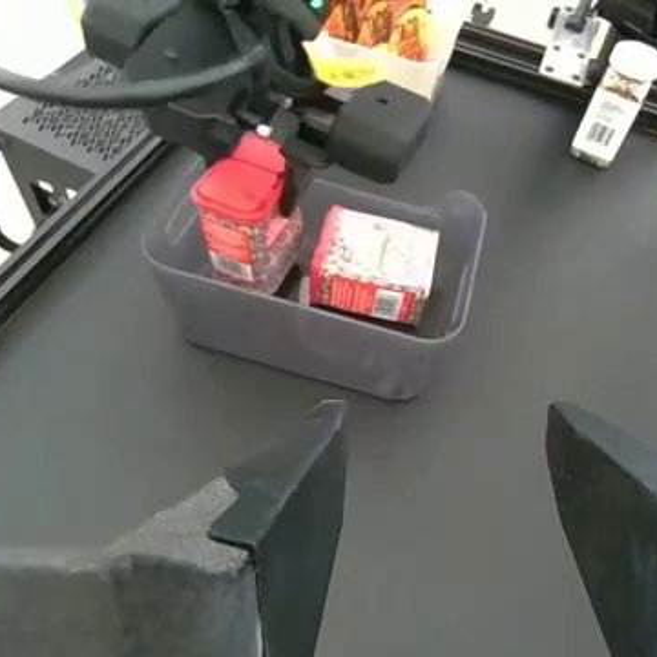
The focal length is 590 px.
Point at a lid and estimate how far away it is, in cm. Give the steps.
Location: (238, 185)
Endpoints: (212, 166), (282, 191)
Span in pixels = sqrt((282 - 212)^2 + (191 - 166)^2) = 74 px
True span ≈ 4.5 cm
Depth = focal length * true span / span in pixels = 590 * 4.5 / 74 = 35.9 cm
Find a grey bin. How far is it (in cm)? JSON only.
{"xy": [323, 345], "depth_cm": 36.9}
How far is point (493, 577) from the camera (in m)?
0.34
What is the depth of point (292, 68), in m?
0.29
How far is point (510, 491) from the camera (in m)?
0.37
